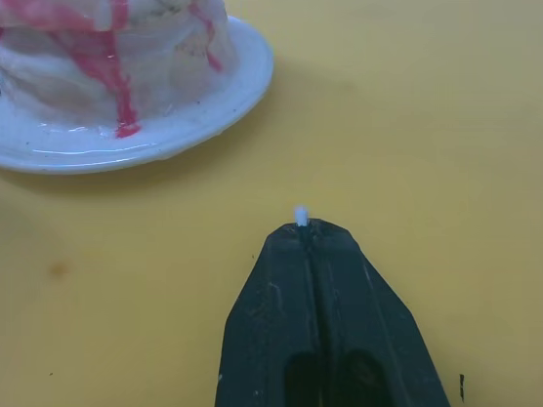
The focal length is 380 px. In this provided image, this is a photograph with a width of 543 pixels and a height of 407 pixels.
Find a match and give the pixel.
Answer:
(300, 216)

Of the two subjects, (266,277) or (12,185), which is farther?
(12,185)

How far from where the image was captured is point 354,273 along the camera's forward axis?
2.91 inches

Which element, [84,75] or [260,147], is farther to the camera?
[260,147]

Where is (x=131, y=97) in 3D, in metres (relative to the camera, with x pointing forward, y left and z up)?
(0.119, 0.044, 0.033)

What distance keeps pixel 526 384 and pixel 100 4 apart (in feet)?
0.461

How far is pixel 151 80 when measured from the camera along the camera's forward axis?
11.9 cm

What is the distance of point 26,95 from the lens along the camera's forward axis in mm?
122

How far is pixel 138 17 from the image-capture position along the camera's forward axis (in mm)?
107

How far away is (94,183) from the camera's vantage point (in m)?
0.131

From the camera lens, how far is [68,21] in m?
0.102

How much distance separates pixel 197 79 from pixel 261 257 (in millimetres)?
75

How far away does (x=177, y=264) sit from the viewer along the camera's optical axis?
0.109 metres

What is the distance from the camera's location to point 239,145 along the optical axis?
0.146m

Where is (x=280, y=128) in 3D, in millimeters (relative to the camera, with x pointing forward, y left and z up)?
(154, -3, 30)

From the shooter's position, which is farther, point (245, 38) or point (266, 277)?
point (245, 38)

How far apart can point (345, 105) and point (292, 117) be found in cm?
2.4

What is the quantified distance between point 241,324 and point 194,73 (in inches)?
3.55
